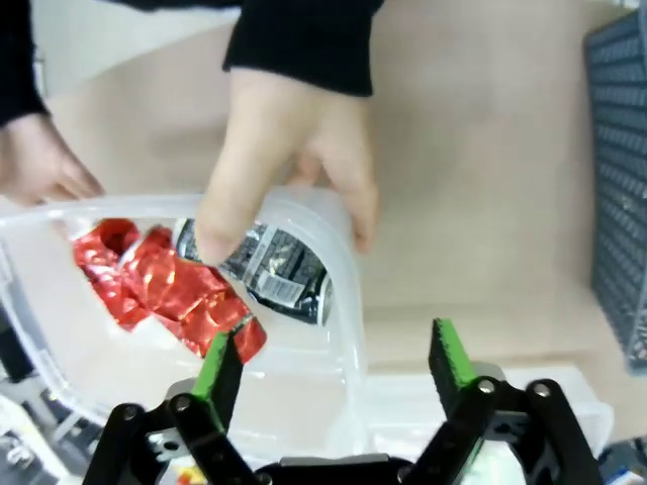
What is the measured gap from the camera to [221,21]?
321 mm

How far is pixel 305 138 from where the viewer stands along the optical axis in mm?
145

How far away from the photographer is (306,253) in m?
0.225

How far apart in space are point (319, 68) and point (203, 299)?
18.9 cm

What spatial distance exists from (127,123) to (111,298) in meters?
0.234

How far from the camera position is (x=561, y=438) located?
0.229 feet

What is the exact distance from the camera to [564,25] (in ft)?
0.785

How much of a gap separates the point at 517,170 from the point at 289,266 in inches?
9.26

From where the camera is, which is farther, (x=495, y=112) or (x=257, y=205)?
(x=495, y=112)

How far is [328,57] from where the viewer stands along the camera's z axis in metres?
0.134

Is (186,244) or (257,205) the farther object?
(186,244)

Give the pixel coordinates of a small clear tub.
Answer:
(349, 293)

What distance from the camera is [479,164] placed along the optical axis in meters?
0.315

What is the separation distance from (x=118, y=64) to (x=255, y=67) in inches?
13.75

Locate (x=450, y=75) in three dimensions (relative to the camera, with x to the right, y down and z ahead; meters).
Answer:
(0.113, -0.156, 0.290)

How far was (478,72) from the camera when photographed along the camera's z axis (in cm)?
28.2

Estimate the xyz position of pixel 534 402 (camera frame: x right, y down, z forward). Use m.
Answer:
(0.058, 0.042, 0.084)

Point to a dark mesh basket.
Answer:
[617, 182]

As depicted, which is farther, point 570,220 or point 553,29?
point 570,220
